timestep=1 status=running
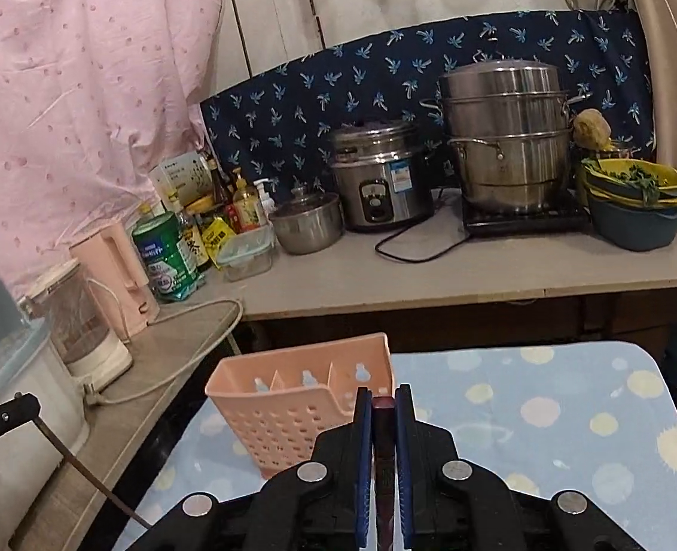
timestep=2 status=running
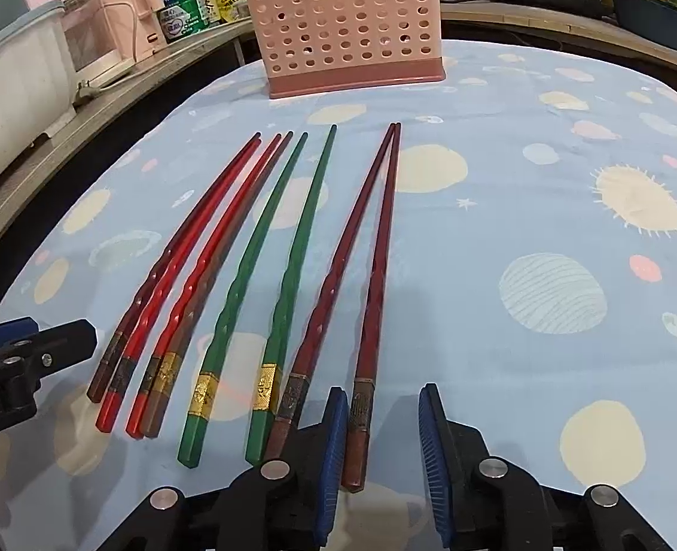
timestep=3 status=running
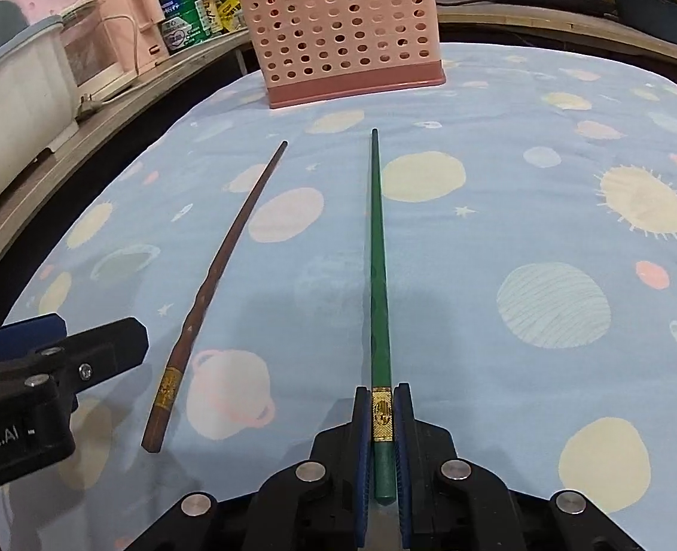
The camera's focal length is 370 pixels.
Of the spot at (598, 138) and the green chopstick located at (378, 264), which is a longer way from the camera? the spot at (598, 138)
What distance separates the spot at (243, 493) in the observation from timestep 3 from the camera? 11.5 centimetres
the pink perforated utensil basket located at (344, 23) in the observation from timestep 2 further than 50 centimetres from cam no
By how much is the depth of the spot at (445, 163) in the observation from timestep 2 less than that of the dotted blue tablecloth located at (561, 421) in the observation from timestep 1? 12.5 centimetres
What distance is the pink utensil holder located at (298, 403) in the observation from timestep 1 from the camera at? 32.5 centimetres
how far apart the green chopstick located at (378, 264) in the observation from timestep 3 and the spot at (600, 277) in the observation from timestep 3 10.3 centimetres
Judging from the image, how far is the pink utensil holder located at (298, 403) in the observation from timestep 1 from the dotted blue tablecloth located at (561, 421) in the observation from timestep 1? 29.6 centimetres
